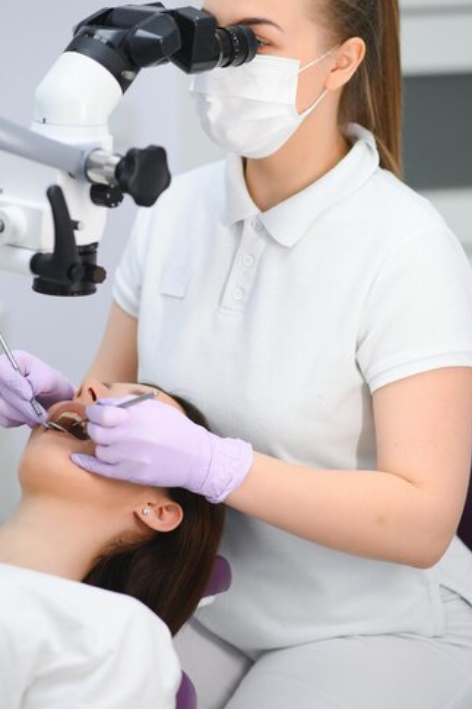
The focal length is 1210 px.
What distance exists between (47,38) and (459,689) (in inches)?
70.1

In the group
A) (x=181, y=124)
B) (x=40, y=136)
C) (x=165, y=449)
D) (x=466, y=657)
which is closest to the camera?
(x=40, y=136)

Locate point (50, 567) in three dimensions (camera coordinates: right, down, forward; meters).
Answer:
(-0.21, 0.24, 1.37)

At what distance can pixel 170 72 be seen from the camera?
8.82ft

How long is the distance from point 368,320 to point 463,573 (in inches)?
14.8

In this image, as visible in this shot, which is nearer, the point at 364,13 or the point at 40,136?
the point at 40,136

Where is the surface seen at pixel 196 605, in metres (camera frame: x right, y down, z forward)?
(-0.05, 0.30, 1.45)

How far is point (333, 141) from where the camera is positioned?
60.9 inches

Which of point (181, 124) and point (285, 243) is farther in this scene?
point (181, 124)

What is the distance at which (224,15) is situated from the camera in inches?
55.0

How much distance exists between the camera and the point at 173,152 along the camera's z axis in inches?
108

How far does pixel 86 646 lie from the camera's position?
117 centimetres

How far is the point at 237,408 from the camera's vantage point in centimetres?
148

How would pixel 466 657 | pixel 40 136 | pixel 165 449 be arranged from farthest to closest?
1. pixel 466 657
2. pixel 165 449
3. pixel 40 136

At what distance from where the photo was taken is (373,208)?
1.49 metres

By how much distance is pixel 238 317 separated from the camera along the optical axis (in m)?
1.52

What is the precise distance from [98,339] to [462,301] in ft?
5.08

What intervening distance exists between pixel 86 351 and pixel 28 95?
604 millimetres

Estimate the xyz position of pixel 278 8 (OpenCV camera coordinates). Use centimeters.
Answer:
(5, -40, 140)

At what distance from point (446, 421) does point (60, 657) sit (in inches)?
19.6

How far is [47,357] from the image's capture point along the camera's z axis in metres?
2.85

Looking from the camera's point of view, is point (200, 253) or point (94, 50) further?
point (200, 253)

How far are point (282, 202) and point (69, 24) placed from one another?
1.34 metres
